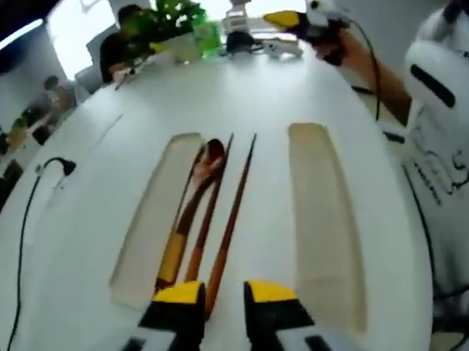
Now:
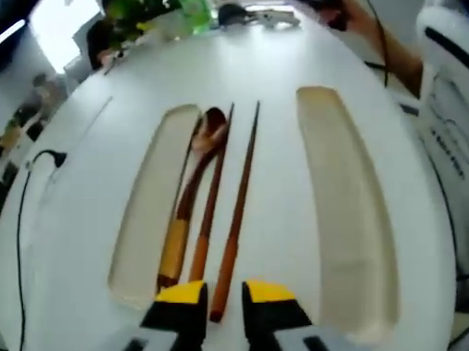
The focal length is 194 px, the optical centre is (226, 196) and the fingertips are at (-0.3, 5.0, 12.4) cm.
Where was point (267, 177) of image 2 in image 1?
[256, 202]
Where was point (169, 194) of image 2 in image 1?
[170, 211]
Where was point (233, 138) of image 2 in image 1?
[229, 166]
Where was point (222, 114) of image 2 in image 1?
[222, 146]
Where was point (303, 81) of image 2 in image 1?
[297, 116]
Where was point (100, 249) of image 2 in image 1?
[104, 255]
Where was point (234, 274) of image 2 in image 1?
[222, 282]
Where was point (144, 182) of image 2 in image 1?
[149, 201]
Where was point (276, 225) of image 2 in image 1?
[261, 242]
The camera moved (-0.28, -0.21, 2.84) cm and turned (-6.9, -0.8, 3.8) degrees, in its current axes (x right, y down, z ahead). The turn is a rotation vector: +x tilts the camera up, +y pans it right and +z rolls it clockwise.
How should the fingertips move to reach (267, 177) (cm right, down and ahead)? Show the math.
Same point in image 1: (256, 202)
Lens distortion: small
With the camera's turn undone = (256, 202) rotated by (6.9, 0.8, -3.8) degrees = (258, 176)
Parallax in x = 258 − 267 = -9 px, too small to triangulate
Depth ≈ 16.2 cm
Right of the camera = (x − centre x) × depth ÷ focal length = (267 − 226) × 16.2 ÷ 194 = 3.4 cm
Down from the camera = (y − centre y) × depth ÷ focal length = (177 − 196) × 16.2 ÷ 194 = -1.6 cm
Offset = (right, down, depth) − fingertips = (3.4, -1.6, 16.2) − (-0.3, 5.0, 12.4) = (3.7, -6.6, 3.8) cm
Would closing now pinch that exact spot? no
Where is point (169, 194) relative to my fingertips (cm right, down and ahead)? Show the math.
Same point in image 1: (170, 211)
Lens distortion: small
With the camera's turn undone = (170, 211) rotated by (6.9, 0.8, -3.8) degrees = (173, 191)
Parallax in x = 173 − 169 = 4 px, too small to triangulate
Depth ≈ 17.6 cm
Right of the camera ≈ -5.3 cm
Down from the camera ≈ -0.3 cm
Offset = (right, down, depth) − fingertips = (-5.3, -0.3, 17.6) − (-0.3, 5.0, 12.4) = (-5.0, -5.3, 5.2) cm
Would closing now pinch that exact spot? no
